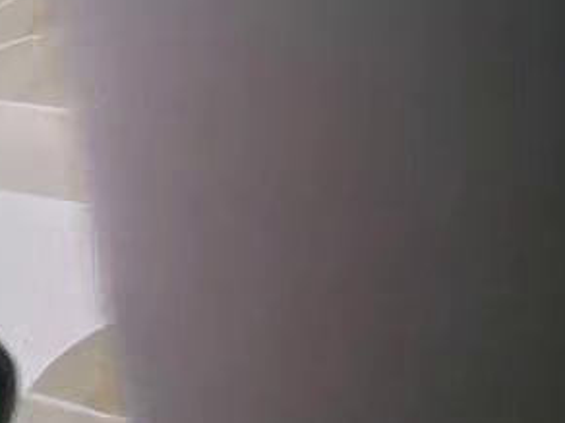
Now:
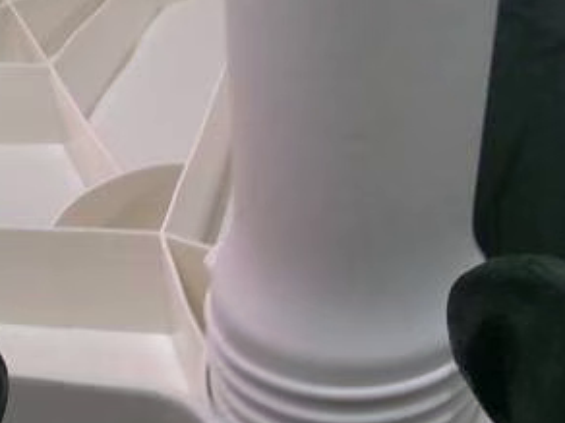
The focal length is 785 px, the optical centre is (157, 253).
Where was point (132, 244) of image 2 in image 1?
moved
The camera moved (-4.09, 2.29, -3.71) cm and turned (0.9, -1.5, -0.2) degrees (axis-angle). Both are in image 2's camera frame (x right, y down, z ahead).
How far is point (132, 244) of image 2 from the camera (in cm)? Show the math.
Match in image 1: it moved, so can't triangulate
Depth: about 14.2 cm
